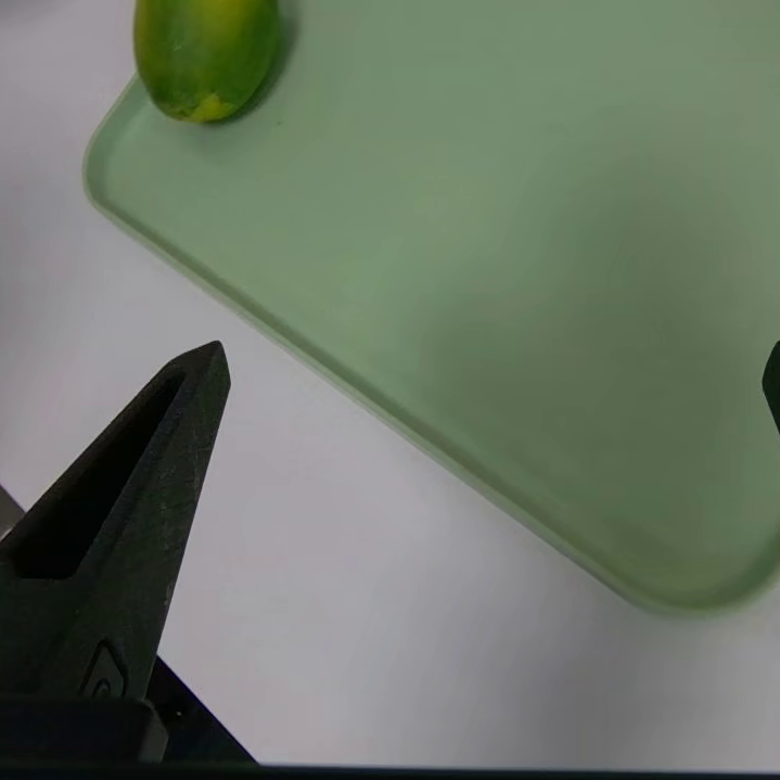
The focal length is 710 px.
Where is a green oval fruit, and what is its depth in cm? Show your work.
Location: (203, 39)
Opposite edges: (137, 60), (272, 60)
Span in pixels = 272 − 137 = 135 px
True span ≈ 6.0 cm
Distance from the camera = focal length × true span / span in pixels = 710 × 6.0 / 135 = 31.6 cm
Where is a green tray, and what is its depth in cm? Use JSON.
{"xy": [540, 199], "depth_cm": 29.2}
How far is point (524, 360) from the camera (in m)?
0.279
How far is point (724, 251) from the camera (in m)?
0.264
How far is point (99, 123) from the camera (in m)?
0.388
